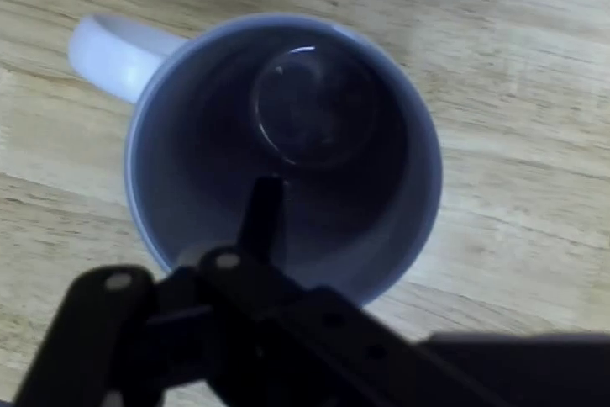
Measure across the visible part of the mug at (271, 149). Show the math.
Actual size ≈ 8.2 cm
Opposite edges: (130, 125), (441, 178)
Apparent size = sqrt((441 - 130)^2 + (178 - 125)^2) = 315 px
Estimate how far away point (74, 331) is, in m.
0.095
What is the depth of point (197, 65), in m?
0.174
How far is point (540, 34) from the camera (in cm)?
27.8
